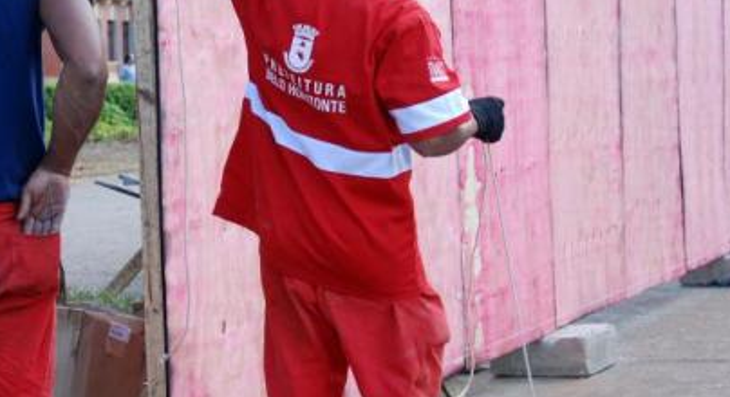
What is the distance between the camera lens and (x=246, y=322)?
5.36 m

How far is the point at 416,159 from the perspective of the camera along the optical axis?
6423 millimetres

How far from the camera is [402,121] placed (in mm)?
4168

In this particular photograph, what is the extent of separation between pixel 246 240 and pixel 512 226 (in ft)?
6.74

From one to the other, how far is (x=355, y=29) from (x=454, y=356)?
109 inches

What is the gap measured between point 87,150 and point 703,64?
607 inches

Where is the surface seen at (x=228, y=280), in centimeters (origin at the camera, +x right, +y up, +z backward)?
(-40, -24, -525)

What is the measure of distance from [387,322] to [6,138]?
1.00 metres

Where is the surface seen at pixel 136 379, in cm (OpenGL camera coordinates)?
(-73, -58, -569)

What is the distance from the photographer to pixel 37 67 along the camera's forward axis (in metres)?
4.15

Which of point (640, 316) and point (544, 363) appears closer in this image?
point (544, 363)

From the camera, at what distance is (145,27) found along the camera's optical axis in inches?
190

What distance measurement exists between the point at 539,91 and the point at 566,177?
485mm

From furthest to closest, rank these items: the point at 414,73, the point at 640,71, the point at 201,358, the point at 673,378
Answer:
the point at 640,71
the point at 673,378
the point at 201,358
the point at 414,73

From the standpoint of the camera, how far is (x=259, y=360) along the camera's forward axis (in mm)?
5441

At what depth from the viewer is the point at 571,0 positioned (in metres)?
7.86

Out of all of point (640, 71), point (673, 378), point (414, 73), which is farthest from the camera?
point (640, 71)

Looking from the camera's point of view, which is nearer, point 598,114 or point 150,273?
point 150,273

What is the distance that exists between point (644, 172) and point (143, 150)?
437 centimetres

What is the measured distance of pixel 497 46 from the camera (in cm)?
704

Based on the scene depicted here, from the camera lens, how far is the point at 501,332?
7.07 m

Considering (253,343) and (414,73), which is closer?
(414,73)

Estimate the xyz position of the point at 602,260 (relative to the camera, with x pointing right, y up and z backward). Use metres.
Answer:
(1.08, -0.28, -8.17)
